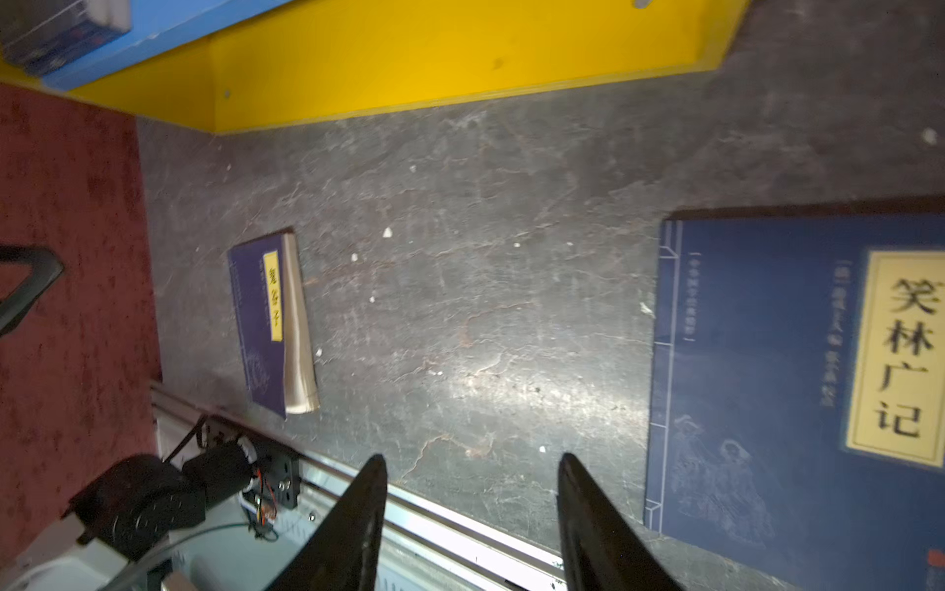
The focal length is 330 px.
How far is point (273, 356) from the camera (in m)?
0.38
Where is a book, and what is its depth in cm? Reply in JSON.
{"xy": [795, 475], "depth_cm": 17.9}
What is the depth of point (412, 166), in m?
0.28
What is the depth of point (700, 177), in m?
0.19
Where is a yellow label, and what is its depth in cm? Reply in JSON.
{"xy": [270, 259], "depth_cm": 36.7}
